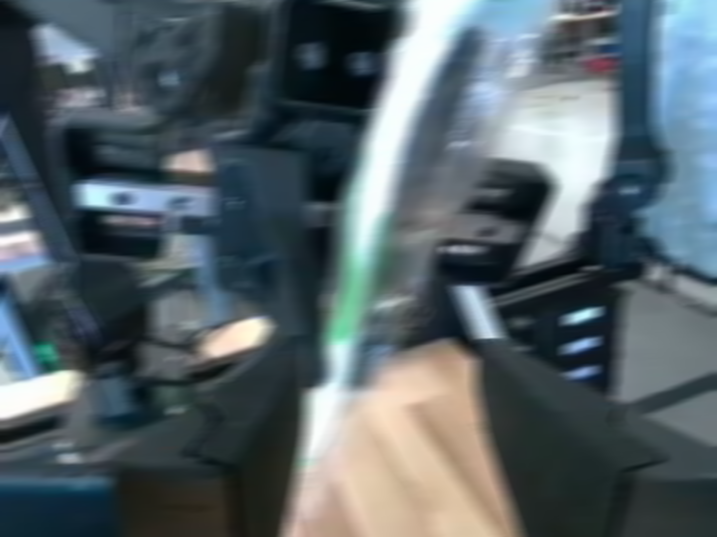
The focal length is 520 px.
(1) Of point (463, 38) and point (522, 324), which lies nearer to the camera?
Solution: point (463, 38)
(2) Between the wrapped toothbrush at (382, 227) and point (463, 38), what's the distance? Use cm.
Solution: 3.2
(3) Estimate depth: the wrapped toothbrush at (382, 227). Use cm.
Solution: 9.0
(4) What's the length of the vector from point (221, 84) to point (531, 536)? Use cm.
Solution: 24.9
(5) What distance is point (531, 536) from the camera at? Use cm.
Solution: 8.2
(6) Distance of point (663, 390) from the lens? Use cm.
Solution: 167.3
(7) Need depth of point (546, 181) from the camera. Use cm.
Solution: 19.6
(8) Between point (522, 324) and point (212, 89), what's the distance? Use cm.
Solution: 47.7
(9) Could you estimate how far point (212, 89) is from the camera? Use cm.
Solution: 26.4
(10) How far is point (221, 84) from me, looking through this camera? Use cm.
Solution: 26.5
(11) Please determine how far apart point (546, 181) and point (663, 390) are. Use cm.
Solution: 179.0
